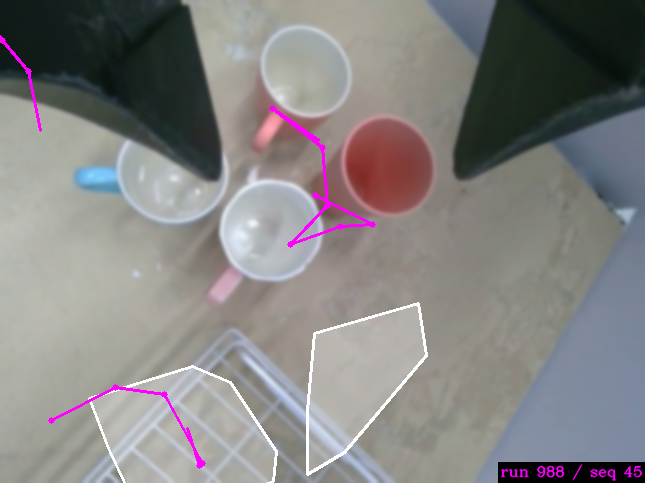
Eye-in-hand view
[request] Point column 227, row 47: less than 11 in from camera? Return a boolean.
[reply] False
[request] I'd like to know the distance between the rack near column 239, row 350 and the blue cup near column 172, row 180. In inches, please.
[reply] Straight line: 7.5 in.
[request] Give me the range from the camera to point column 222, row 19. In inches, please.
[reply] It's about 16.9 in away.
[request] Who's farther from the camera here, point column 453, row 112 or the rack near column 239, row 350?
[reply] Point column 453, row 112 is farther.
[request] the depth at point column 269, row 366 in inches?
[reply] 16.6 in.
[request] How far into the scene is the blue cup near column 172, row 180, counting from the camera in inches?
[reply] Somewhere near 15.9 in.
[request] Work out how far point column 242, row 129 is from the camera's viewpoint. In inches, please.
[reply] I'd estimate 16.9 in.
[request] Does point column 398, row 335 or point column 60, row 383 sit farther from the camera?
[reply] Point column 398, row 335 sits farther back.
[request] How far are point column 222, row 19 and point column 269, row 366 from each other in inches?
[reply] About 15.1 in apart.
